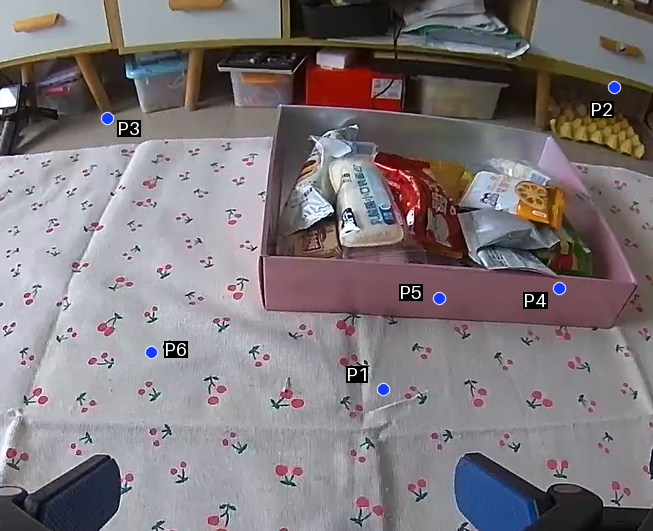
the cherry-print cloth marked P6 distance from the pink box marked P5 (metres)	0.18
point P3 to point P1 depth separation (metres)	0.91
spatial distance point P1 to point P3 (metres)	1.17
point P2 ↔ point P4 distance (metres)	1.38
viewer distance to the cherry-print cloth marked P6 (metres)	0.29
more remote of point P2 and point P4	point P2
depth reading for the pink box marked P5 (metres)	0.31
